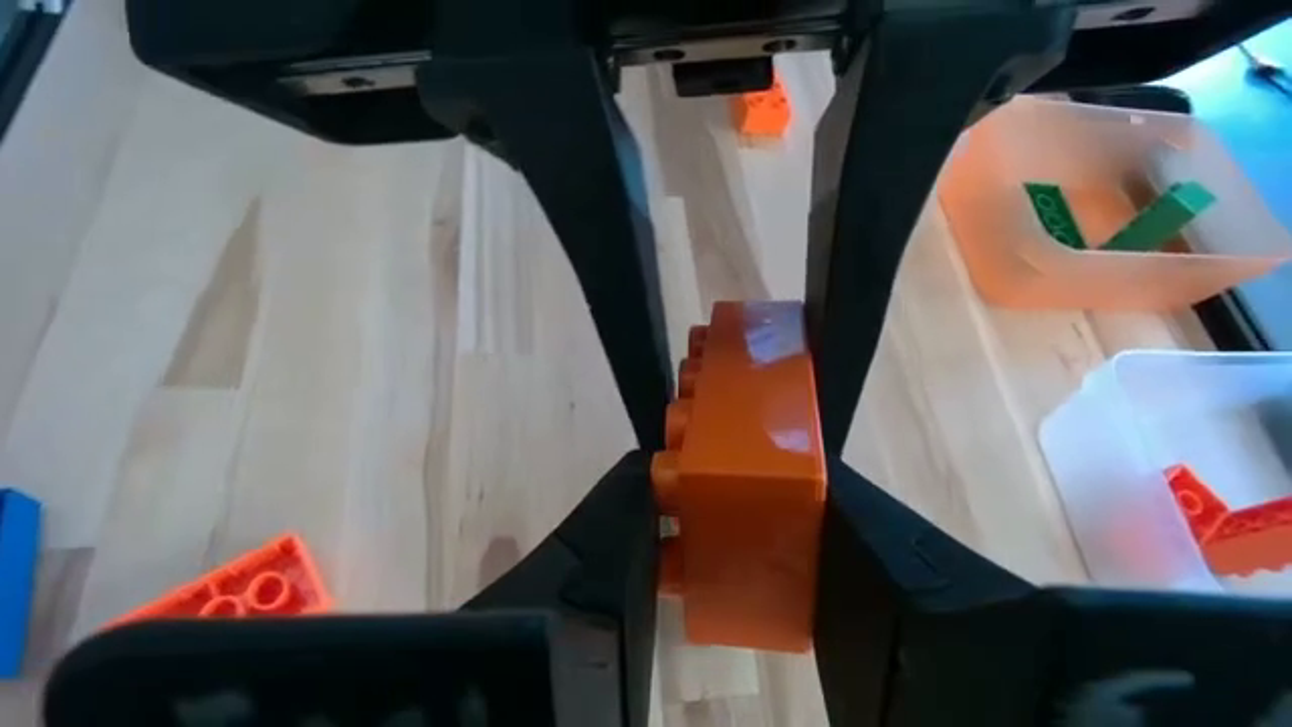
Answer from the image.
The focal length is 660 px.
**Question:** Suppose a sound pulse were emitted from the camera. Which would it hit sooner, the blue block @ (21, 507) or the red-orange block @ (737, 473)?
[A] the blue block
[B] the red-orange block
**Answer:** B

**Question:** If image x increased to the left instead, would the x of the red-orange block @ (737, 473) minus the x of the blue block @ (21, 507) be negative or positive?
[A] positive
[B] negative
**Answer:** B

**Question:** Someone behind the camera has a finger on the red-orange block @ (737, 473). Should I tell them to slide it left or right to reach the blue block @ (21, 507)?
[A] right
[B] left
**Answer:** B

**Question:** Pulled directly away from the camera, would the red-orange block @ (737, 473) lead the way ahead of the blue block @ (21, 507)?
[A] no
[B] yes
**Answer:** A

